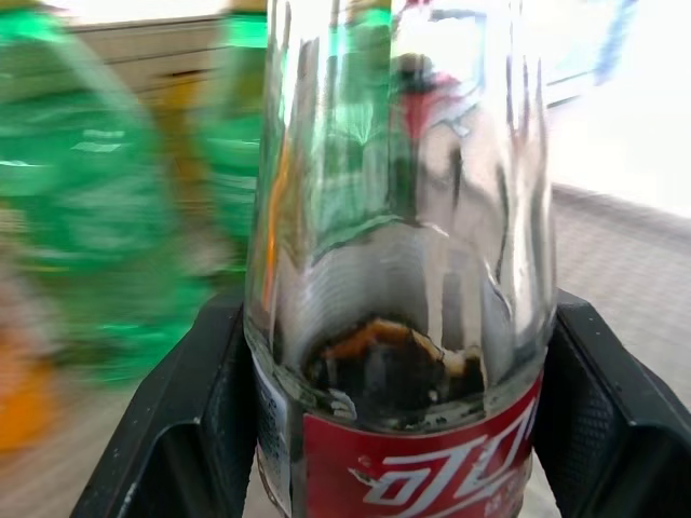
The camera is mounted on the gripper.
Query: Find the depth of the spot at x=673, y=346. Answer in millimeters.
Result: 216
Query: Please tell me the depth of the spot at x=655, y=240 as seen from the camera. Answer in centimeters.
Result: 30.4
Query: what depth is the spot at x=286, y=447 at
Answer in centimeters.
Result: 6.3
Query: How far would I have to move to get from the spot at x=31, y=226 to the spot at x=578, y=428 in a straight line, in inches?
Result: 6.2
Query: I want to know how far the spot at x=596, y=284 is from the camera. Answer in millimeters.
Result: 261
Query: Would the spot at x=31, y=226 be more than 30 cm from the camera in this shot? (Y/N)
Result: N
